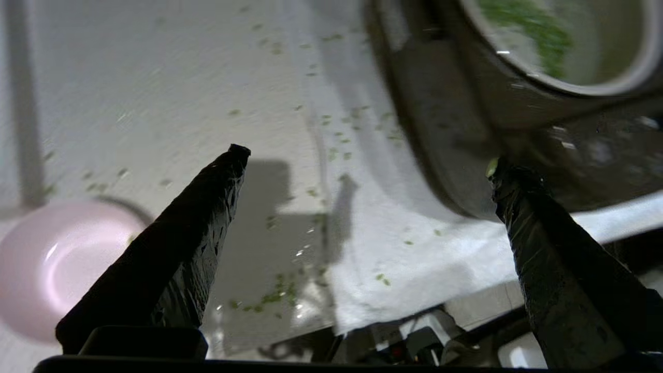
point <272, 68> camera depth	18 in
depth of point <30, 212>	13 in
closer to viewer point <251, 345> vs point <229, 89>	point <251, 345>
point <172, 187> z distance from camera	15 in
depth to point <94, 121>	15 in
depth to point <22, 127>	14 in
